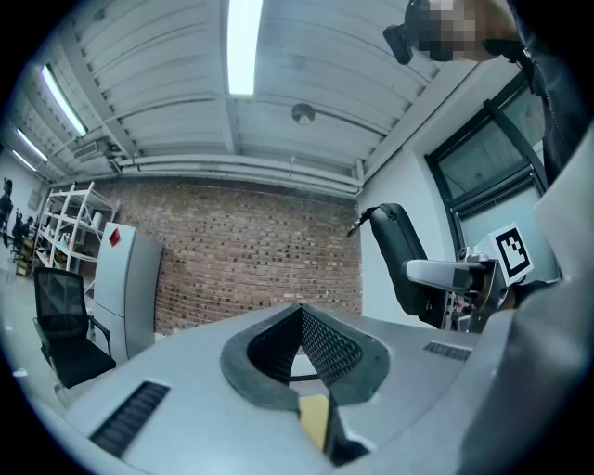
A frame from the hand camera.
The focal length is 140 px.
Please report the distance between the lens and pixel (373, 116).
That's 42.8 in.
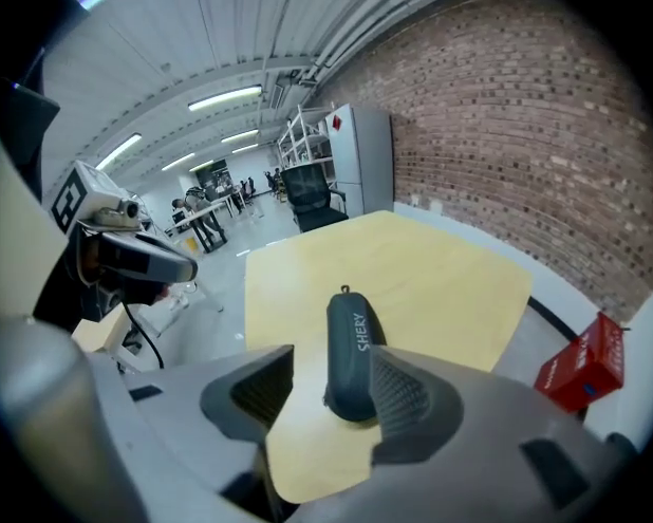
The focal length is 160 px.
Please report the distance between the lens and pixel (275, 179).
That's 184.1 in.
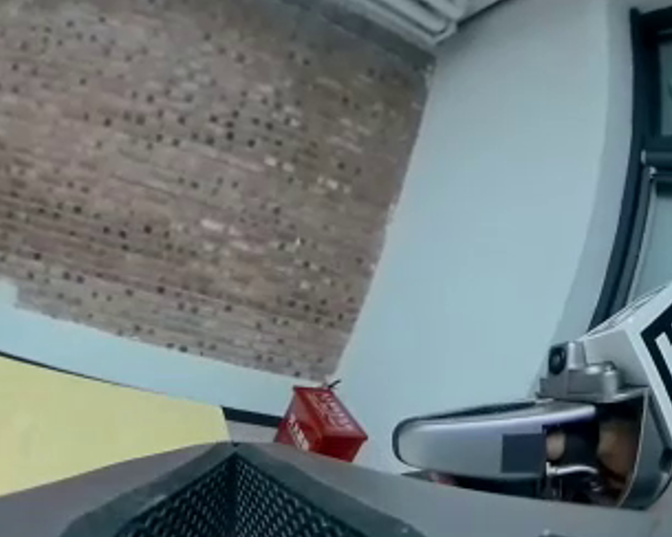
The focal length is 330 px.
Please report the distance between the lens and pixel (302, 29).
That's 61.9 in.
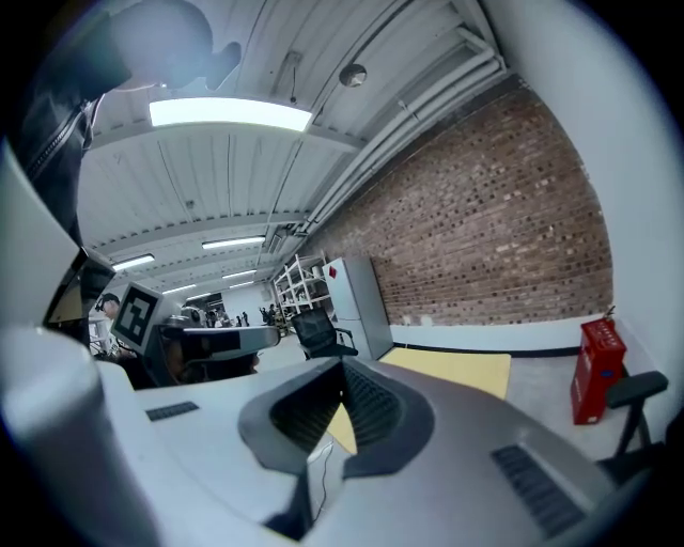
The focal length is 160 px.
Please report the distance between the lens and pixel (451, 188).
That's 50.9 in.
